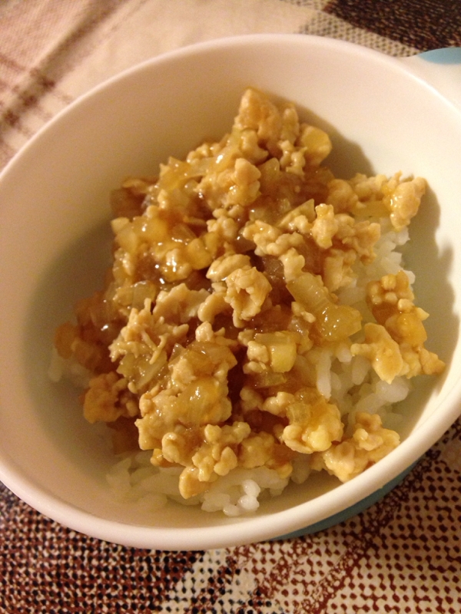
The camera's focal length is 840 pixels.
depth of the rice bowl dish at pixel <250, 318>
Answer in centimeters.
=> 18.9 cm
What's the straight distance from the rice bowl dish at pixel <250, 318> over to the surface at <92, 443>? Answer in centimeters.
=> 5.1 cm
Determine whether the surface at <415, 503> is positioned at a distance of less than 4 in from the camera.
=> No
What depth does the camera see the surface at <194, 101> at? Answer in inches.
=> 8.7 in
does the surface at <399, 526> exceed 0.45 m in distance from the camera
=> No
